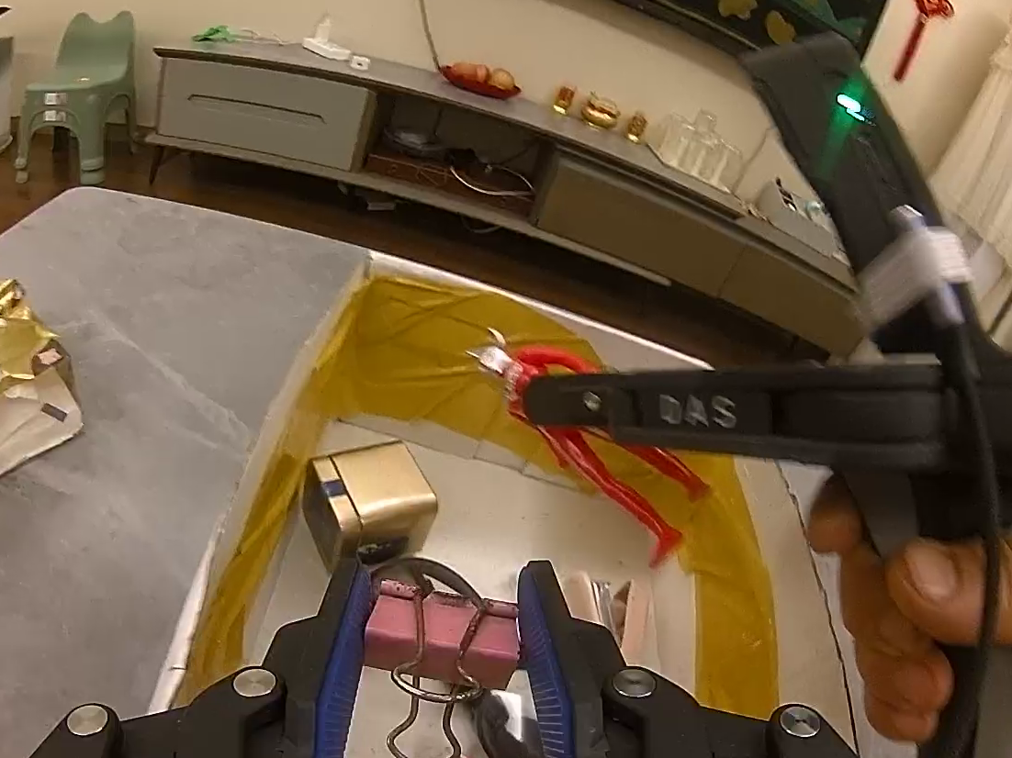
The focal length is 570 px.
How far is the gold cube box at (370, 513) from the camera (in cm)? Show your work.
Physical size: about 5.6 cm
Edge pixels: (357, 450), (381, 560)
Size in the image = sqrt((381 - 357)^2 + (560 - 450)^2) = 113 px
Depth = focal length * physical size / size in the image = 570 * 5.6 / 113 = 28.2 cm
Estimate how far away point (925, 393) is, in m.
0.08
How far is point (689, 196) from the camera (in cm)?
130.6
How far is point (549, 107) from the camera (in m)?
1.49
